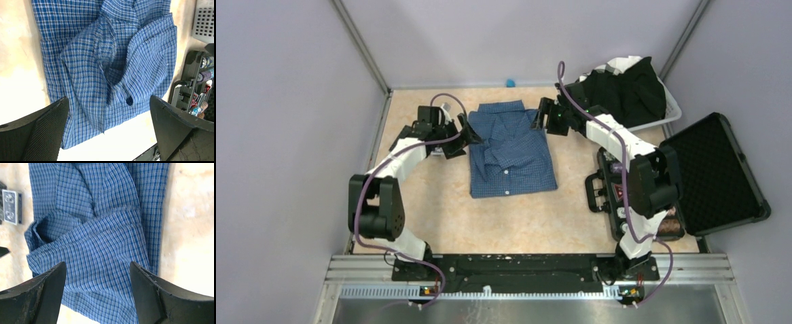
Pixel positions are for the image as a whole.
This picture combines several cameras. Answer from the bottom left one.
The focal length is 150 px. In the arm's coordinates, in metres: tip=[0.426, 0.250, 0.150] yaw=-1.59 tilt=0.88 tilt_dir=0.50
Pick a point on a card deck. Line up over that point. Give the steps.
Card deck: pixel (11, 206)
Spot straight below the gripper: (126, 251)
Offset right in the picture: about -0.343 m
Offset up in the picture: about 0.087 m
Picture right, in the arm's axes = (cos(yaw), sin(yaw)) = (cos(-1.59), sin(-1.59)) = (-0.019, -1.000)
Picture up, in the arm's axes = (-sin(yaw), cos(yaw)) = (1.000, -0.019)
Move = offset right * picture right + offset up * picture up = -0.343 * (-0.019, -1.000) + 0.087 * (1.000, -0.019) = (0.094, 0.341) m
Target = tip + move = (0.426, 0.250) + (0.094, 0.341) = (0.520, 0.591) m
Distance to move = sqrt(0.094^2 + 0.341^2) = 0.354 m
Lined up before the move (within 0.02 m)? 0.354 >= 0.02, so no
